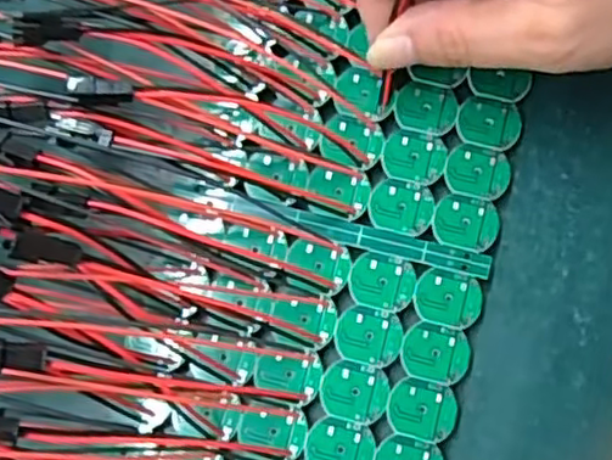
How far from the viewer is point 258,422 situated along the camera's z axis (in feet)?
0.805

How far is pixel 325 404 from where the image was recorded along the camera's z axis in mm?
246

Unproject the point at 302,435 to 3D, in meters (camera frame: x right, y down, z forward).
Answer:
(-0.001, 0.065, 0.244)

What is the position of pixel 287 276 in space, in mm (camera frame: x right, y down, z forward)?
(-6, 15, 255)

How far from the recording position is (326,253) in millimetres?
259

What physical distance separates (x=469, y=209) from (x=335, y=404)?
79mm

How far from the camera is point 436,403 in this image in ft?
0.801

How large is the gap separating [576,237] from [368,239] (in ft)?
0.238

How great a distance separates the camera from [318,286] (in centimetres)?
25.6

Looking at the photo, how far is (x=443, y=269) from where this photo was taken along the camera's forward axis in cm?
25.5

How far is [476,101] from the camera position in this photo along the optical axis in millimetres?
271

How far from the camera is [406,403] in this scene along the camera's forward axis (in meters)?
0.245

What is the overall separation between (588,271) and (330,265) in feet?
0.290

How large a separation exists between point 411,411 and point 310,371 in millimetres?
35

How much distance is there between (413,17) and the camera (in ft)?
0.795

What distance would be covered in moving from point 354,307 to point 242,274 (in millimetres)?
38

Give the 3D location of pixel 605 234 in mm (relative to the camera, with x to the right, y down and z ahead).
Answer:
(103, 1, 266)

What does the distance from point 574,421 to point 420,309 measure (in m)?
0.062
